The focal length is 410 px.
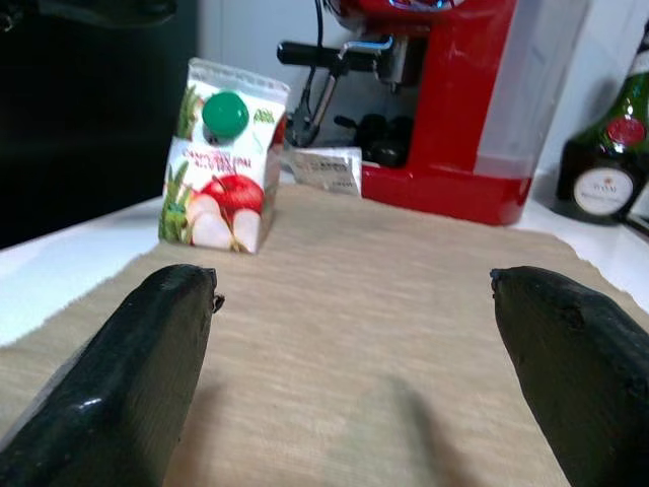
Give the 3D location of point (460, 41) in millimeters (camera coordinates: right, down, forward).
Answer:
(131, -186, 379)

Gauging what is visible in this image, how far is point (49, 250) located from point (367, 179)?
29.7cm

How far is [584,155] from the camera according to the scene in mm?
486

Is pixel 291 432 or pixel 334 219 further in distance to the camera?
pixel 334 219

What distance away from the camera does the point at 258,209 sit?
0.27 meters

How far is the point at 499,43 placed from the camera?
0.37 metres

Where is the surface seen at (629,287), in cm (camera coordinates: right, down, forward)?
(24.3, 3.7, 31.9)

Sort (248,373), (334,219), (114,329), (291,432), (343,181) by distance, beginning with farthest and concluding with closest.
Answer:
(343,181) → (334,219) → (248,373) → (291,432) → (114,329)

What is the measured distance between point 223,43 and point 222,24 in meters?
0.03

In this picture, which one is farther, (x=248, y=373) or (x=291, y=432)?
(x=248, y=373)

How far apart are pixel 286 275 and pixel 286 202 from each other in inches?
6.22

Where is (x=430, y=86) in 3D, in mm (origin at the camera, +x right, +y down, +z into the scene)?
(108, -152, 402)

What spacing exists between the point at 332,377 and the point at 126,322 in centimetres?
12.2

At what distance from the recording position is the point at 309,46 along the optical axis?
19.84 inches

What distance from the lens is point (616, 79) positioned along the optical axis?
53.5cm

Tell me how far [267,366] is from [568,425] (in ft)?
0.41

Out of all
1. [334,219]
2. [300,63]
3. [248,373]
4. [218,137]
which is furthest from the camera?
[300,63]

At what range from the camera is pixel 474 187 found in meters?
0.42

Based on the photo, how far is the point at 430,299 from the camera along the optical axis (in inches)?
9.98

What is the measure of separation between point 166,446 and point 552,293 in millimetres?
76

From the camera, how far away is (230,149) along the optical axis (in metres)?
0.27

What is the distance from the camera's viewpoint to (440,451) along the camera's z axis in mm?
144

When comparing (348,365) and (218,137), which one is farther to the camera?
(218,137)
